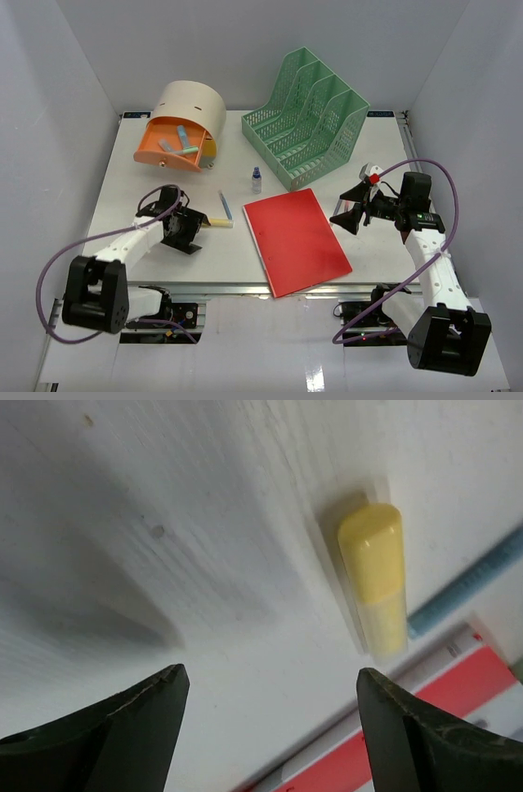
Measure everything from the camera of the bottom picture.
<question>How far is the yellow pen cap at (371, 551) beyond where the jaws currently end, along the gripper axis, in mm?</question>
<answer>about 22mm</answer>
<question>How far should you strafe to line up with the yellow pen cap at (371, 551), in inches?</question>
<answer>1.4in right</answer>
